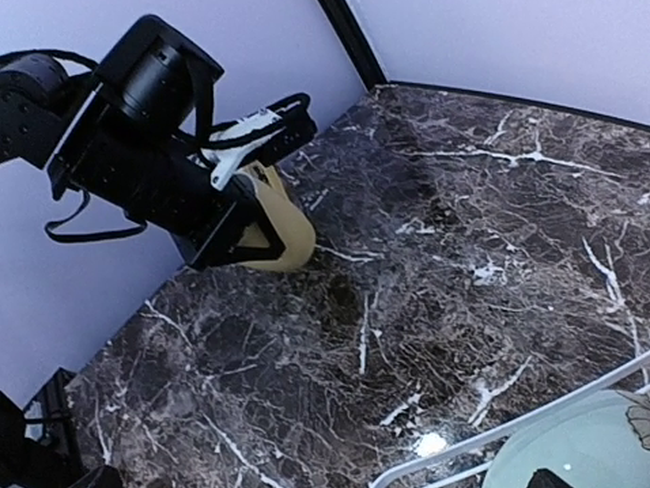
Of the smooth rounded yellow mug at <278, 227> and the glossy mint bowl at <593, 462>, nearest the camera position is the glossy mint bowl.
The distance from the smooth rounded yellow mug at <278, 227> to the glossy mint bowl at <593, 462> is 31.3 cm.
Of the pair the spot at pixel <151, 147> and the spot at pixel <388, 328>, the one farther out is the spot at pixel <388, 328>.
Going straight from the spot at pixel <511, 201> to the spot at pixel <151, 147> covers 33.6 cm.
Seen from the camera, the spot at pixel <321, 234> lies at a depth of 55.1 cm.
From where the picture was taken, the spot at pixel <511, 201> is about 43.9 cm away.
